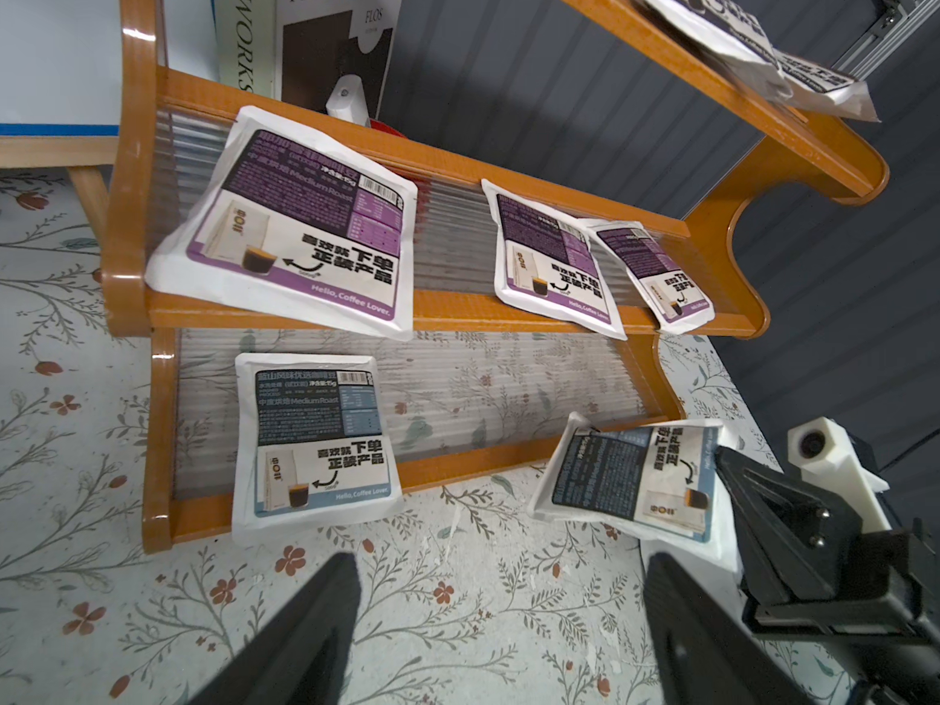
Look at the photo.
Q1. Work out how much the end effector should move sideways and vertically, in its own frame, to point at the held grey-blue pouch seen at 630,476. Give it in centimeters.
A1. 7.9 cm to the right and 9.1 cm down.

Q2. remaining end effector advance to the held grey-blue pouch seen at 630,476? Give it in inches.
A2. 4.9 in.

